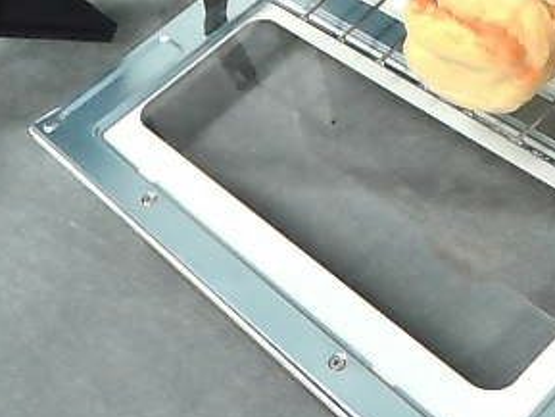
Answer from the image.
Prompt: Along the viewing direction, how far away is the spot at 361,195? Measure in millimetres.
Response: 427 millimetres

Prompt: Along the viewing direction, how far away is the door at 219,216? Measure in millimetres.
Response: 398 millimetres

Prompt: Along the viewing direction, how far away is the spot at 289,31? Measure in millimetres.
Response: 500 millimetres

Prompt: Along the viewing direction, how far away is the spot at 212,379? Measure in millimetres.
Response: 385 millimetres

